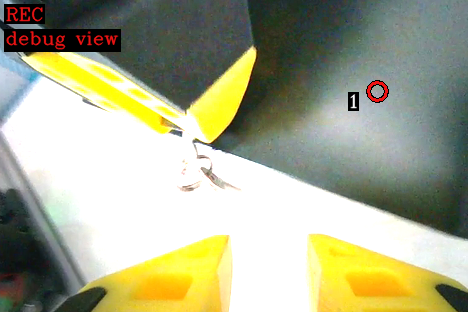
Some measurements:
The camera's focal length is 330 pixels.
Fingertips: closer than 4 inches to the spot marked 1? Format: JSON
{"answer": true}

